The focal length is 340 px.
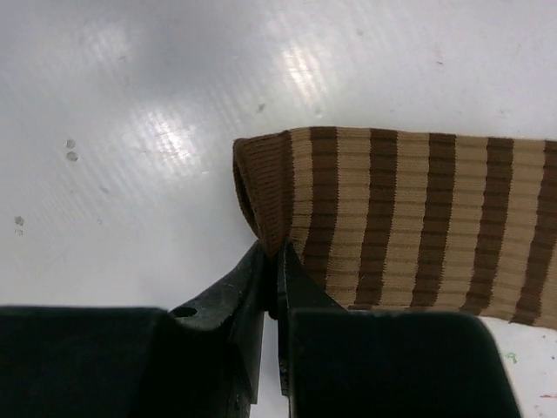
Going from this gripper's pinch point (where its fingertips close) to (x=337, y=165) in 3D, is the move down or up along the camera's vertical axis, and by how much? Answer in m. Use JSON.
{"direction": "up", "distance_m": 0.036}

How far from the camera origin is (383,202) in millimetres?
146

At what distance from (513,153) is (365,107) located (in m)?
0.067

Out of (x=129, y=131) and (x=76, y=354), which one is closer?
(x=76, y=354)

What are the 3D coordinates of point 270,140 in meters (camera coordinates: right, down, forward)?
(-0.006, -0.026, 0.136)

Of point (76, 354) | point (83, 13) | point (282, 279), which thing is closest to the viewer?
point (76, 354)

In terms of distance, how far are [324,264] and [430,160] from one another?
0.208 feet

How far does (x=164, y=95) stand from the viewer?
0.141 meters

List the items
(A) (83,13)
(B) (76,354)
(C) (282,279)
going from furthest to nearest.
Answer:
1. (A) (83,13)
2. (C) (282,279)
3. (B) (76,354)

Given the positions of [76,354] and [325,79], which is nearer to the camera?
[76,354]

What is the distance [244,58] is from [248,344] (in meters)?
0.113

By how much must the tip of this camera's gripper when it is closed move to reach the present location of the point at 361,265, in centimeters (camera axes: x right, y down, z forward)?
(3.8, 0.7, 0.0)

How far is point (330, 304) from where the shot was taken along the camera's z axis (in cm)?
8.1

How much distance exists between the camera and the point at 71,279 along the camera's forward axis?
0.154 metres

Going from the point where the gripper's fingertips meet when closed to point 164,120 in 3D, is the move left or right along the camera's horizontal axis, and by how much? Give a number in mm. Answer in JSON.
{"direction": "left", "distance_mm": 45}

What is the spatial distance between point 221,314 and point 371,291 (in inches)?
3.74

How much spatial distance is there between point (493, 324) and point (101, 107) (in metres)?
0.204

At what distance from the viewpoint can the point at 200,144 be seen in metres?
0.145

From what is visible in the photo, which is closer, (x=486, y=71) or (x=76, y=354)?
(x=76, y=354)

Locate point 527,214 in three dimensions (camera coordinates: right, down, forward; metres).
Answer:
(0.107, 0.003, 0.149)

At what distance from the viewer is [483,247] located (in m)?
0.150

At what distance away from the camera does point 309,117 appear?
14.5cm

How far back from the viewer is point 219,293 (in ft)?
0.291

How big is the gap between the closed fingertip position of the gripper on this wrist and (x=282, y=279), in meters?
0.051

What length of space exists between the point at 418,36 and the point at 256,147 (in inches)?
3.21

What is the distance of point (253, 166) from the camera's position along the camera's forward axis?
0.135m

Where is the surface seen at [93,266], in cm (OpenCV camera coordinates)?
(-8.7, 2.7, 15.3)
